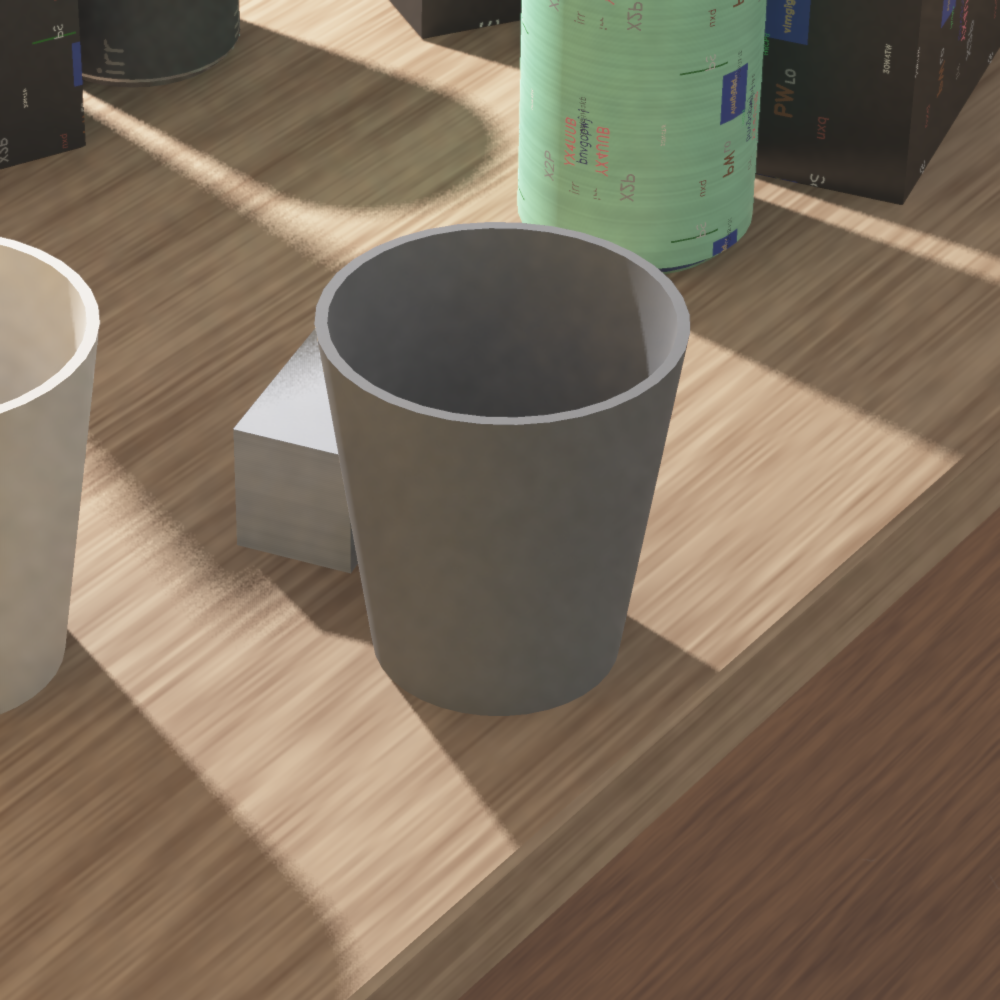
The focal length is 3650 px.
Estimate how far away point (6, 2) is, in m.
1.082
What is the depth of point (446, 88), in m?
1.159
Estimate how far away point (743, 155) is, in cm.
105.7
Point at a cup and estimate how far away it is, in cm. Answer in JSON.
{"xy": [499, 502], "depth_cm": 85.0}
